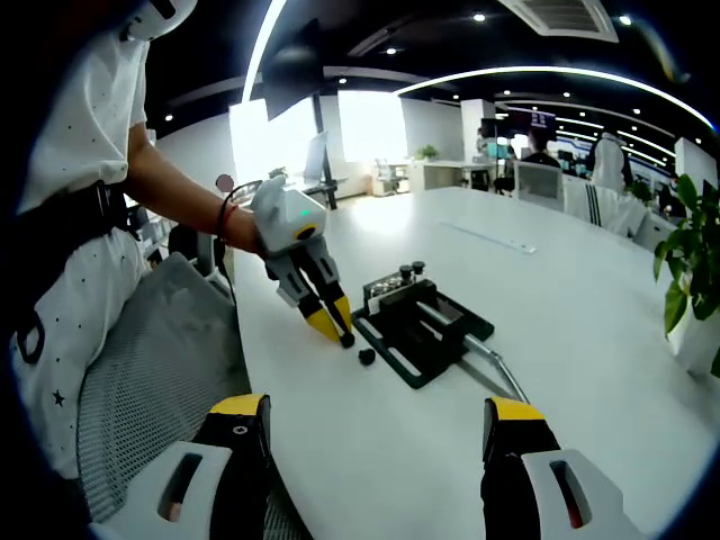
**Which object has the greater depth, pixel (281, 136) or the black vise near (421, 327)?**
Pixel (281, 136) is further.

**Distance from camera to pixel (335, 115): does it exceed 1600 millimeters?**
Yes

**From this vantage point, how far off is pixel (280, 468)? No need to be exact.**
160 millimeters, roughly.

